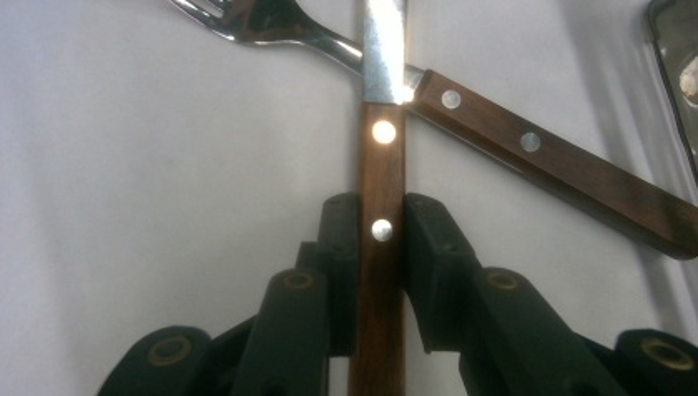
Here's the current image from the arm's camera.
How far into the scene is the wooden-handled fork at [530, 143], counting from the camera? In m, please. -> 0.108
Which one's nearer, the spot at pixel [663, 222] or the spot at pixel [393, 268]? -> spot at pixel [393, 268]
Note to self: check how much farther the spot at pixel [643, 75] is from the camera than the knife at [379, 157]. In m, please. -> 0.032
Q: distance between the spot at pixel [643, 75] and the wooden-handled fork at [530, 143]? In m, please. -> 0.053
